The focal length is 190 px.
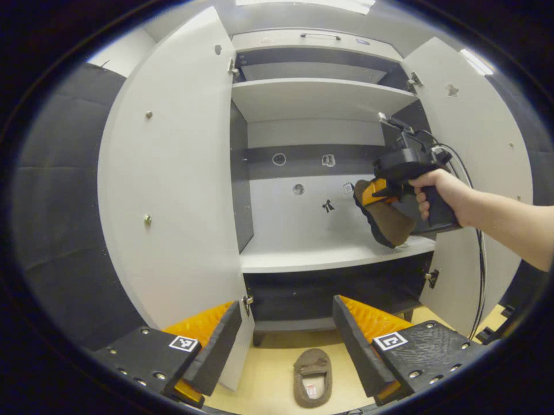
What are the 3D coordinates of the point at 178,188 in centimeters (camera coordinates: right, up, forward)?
(-9.8, 2.1, 16.5)

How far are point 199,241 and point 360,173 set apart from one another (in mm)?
561

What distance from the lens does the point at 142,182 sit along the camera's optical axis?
0.112 meters

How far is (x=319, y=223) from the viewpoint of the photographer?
60.5 cm

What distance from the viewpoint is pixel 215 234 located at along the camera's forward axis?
0.249m

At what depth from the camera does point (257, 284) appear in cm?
60.5

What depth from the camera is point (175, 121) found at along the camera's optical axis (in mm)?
148

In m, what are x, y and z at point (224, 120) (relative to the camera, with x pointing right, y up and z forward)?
(-0.096, 0.179, 0.293)

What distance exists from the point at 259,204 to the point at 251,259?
265 mm

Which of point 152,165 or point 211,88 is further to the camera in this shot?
point 211,88

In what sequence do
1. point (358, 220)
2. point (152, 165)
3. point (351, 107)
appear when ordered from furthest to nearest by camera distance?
point (358, 220) → point (351, 107) → point (152, 165)

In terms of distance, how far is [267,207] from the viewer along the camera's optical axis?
1.990ft

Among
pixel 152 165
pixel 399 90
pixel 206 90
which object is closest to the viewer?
pixel 152 165

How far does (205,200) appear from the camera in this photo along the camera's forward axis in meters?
0.224

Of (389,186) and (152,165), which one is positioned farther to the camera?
(389,186)

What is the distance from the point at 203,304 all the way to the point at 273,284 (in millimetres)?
464

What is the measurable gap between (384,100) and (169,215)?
1.848 ft

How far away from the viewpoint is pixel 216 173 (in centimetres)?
26.3

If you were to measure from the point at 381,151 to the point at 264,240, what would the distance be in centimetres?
53.8

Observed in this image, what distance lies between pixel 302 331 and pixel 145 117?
546 mm

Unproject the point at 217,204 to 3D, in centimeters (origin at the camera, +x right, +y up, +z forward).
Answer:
(-8.8, 0.4, 26.6)

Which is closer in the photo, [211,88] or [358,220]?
[211,88]

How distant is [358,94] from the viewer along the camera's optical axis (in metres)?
0.354
